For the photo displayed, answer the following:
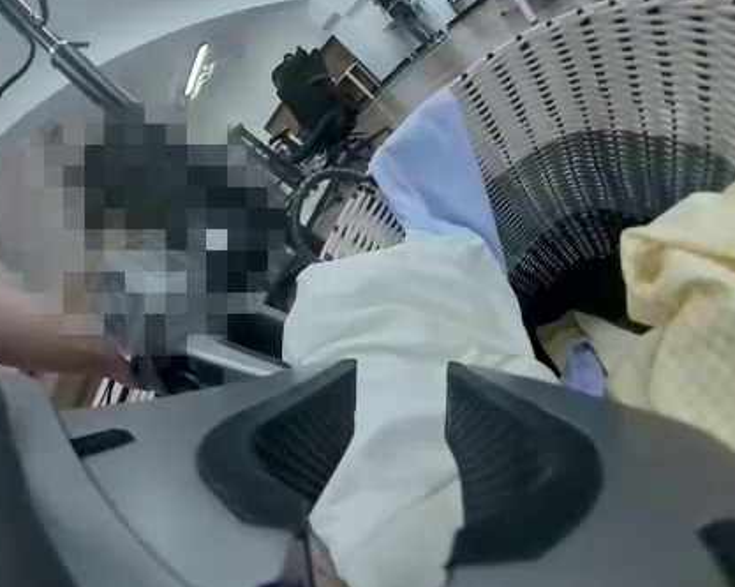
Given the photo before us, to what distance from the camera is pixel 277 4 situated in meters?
2.341

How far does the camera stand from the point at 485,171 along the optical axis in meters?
0.291

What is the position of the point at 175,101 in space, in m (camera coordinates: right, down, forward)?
(-3.951, -3.513, 3.836)

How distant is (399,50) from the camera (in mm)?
3489

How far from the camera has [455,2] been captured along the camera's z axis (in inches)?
98.40

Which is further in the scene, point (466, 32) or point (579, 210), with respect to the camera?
point (466, 32)

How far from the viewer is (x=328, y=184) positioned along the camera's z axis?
2258 millimetres

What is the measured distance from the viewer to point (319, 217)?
2065 millimetres

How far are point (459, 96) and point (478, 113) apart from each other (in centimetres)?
3.2

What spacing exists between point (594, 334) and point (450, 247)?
307 mm

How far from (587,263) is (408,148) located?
1.240 feet

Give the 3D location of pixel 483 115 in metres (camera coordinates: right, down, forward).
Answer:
(0.134, -0.204, 0.244)

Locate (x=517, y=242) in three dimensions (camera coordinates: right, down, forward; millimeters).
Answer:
(227, -72, 359)

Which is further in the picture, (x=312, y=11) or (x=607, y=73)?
(x=312, y=11)

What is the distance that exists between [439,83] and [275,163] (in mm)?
1547

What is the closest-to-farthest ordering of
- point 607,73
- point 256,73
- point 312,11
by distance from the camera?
point 607,73, point 312,11, point 256,73

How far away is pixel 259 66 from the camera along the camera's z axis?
163.56 inches

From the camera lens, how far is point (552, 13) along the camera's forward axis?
0.822 m

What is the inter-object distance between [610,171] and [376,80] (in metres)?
5.535

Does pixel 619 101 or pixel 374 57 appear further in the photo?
pixel 374 57

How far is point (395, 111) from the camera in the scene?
6.989ft

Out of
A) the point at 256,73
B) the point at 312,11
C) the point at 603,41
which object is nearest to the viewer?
the point at 603,41

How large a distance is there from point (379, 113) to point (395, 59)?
92.32 inches
